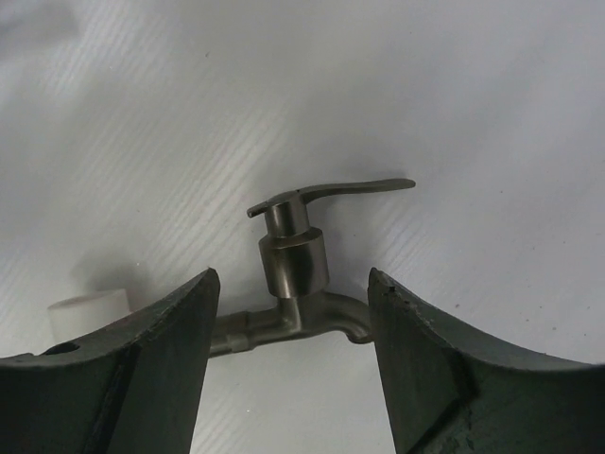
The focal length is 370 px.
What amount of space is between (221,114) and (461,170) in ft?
0.376

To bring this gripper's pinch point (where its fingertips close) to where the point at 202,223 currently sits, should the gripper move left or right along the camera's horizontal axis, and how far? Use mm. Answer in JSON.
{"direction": "left", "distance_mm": 45}

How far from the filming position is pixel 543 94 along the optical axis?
0.164m

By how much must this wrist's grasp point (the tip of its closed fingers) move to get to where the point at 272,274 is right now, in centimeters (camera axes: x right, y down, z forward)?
(-0.9, 0.0, 1.6)

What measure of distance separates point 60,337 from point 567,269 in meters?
0.245

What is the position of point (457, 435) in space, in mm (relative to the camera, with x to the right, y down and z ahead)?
(29, 39, 70)

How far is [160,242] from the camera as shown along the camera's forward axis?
18.6 cm

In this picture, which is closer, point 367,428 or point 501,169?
point 501,169

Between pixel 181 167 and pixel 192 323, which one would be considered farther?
pixel 181 167

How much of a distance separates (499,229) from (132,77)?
187 millimetres

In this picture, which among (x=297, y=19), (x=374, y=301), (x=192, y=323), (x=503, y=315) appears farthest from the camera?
(x=503, y=315)

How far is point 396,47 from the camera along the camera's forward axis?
0.161m

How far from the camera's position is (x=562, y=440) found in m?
0.046

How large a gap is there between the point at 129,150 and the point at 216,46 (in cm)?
6.3

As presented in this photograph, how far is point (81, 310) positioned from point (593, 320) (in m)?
0.249

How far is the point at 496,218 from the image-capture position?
177 millimetres

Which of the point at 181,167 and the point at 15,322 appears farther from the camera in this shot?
the point at 15,322

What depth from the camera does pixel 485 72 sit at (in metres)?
0.162

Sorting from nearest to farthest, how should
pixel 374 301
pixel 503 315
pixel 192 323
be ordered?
pixel 192 323 < pixel 374 301 < pixel 503 315

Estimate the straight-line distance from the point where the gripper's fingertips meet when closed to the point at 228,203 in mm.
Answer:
56

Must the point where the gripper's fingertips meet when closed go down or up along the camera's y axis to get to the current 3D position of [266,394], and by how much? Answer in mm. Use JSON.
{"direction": "down", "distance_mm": 71}

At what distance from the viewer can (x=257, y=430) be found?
0.211m

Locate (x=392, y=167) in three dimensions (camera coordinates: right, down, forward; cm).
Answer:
(4.2, -2.9, 17.3)

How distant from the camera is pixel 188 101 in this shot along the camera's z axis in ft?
0.555

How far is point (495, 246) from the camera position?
181mm

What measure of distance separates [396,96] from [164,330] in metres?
0.137

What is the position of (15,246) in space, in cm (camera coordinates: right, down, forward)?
(-14.8, 0.8, 18.9)
